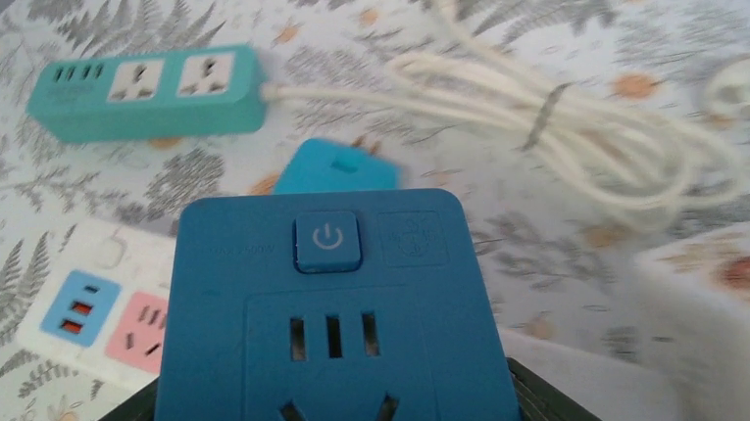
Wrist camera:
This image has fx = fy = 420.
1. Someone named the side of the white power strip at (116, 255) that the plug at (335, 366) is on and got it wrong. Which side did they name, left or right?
Left.
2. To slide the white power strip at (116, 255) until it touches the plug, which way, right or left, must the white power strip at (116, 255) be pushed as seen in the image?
Right.
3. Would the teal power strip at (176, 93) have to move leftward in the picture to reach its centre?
No.
